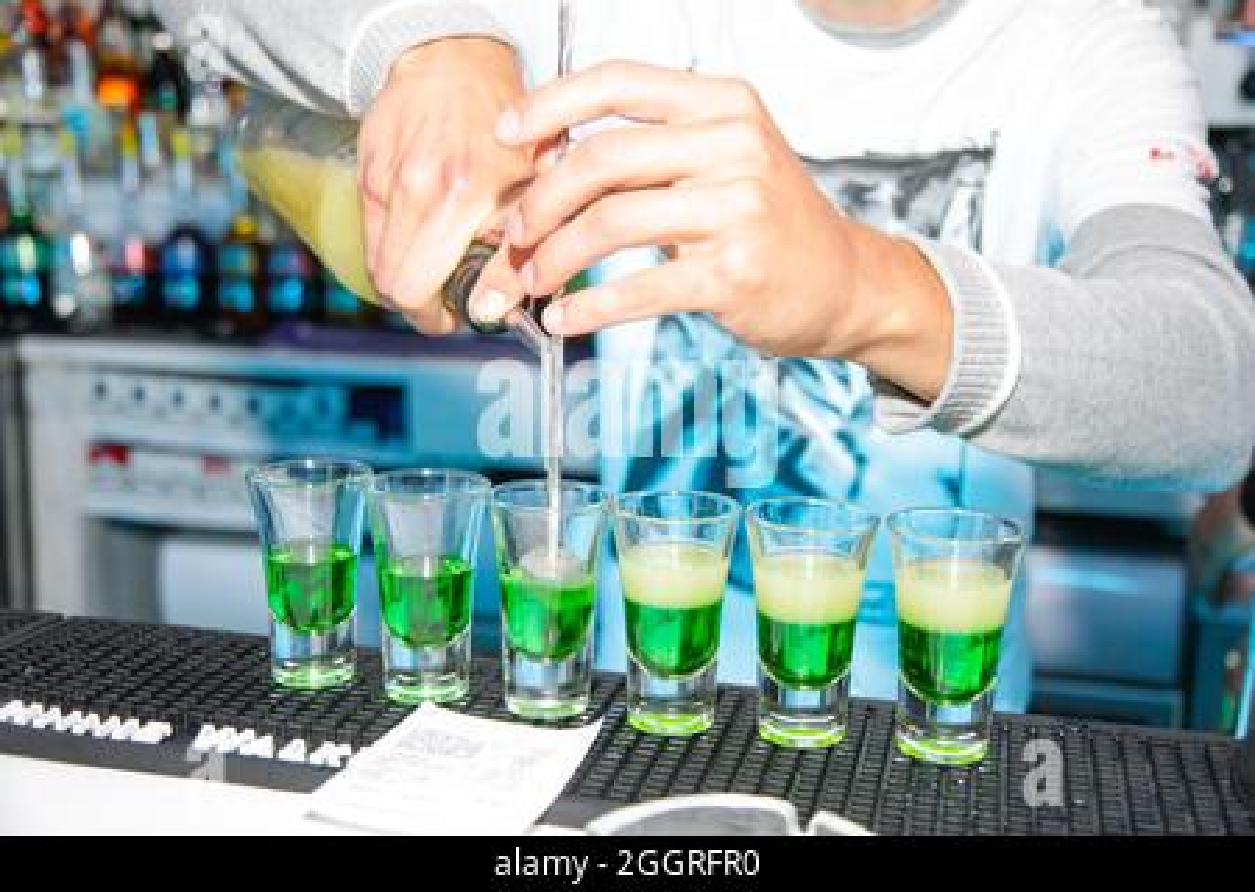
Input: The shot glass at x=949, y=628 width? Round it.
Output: Close to 5 cm.
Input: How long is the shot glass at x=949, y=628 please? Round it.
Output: Approximately 11 cm.
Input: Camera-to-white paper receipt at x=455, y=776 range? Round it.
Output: Maybe 105 cm.
